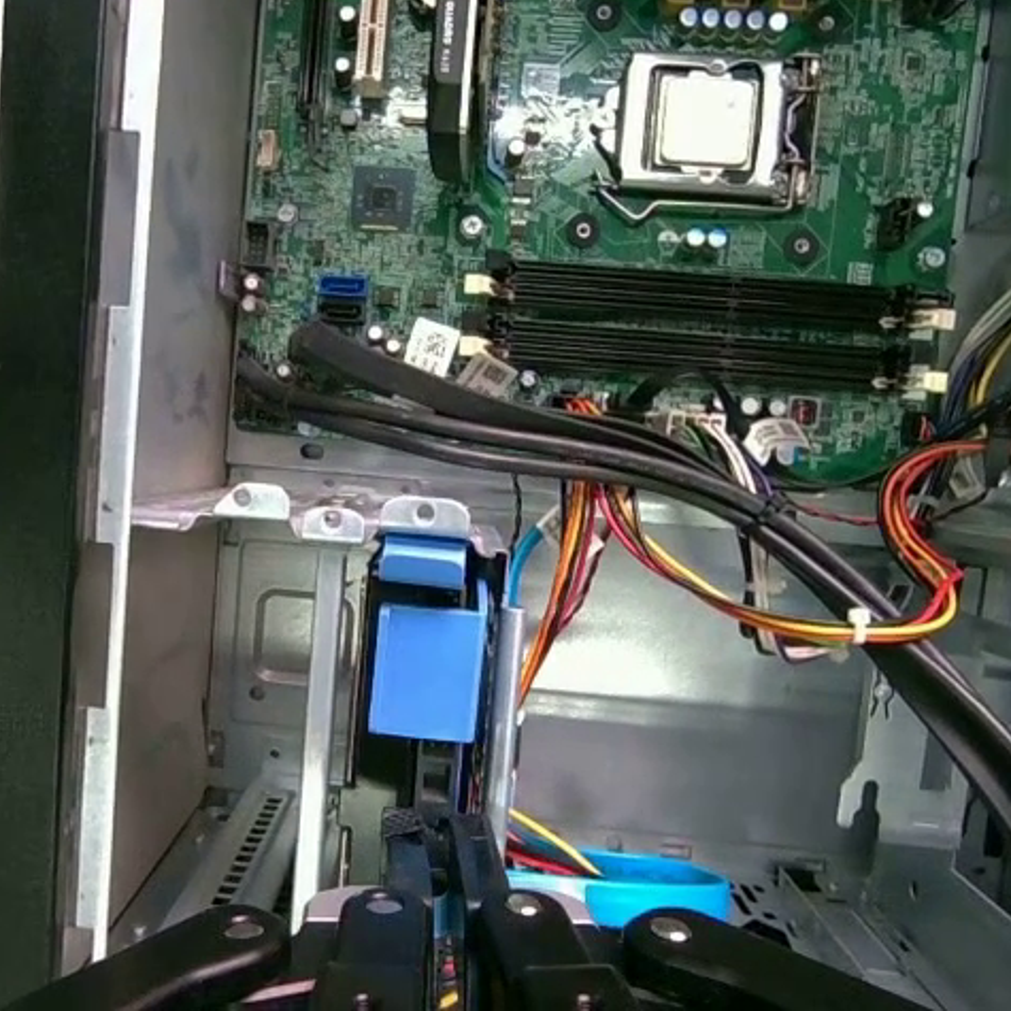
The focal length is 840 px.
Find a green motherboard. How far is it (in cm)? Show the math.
Location: (350, 201)
Edges: (250, 177), (960, 177)
Apparent size = 960 − 250 = 710 px
Physical size ≈ 24.7 cm
Distance from the camera = focal length × physical size ÷ apparent size = 840 × 24.7 ÷ 710 = 29.2 cm
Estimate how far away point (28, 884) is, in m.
0.157
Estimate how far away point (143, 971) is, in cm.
9.5
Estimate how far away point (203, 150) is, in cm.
26.0
